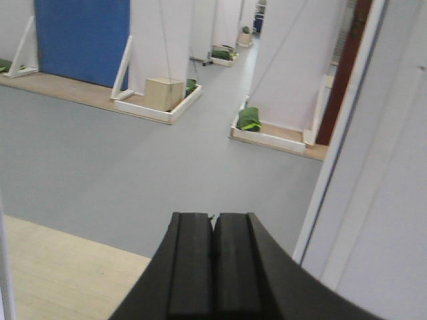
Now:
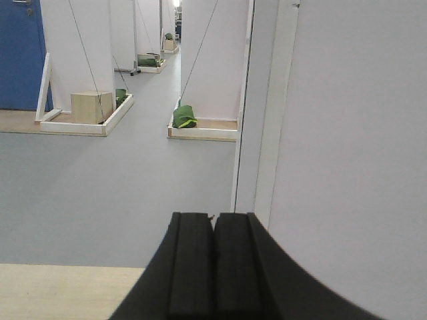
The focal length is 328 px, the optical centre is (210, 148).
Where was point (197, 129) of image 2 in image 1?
[260, 134]
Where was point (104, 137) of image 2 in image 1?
[169, 125]
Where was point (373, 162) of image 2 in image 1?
out of view
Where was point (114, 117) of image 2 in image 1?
[181, 106]
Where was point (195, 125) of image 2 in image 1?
[258, 130]
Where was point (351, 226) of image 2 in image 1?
out of view
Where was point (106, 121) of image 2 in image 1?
[173, 109]
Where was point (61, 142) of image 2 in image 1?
[130, 123]
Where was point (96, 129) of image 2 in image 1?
[163, 116]
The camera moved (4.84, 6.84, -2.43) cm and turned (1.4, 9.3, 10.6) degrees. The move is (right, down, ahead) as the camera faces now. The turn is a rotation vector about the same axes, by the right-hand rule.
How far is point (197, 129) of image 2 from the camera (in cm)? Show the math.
Same point in image 1: (260, 134)
Lens distortion: small
With the camera's turn undone = (260, 134) rotated by (-1.4, -9.3, -10.6) degrees = (204, 138)
Disparity in y = 138 - 129 = 9 px, too small to triangulate
Depth: about 270.7 cm
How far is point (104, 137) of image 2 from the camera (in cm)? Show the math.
Same point in image 1: (169, 125)
Lens distortion: small
With the camera's turn undone = (169, 125) rotated by (-1.4, -9.3, -10.6) degrees = (111, 146)
Disparity in y = 146 - 137 = 9 px, too small to triangulate
Depth: about 263.3 cm
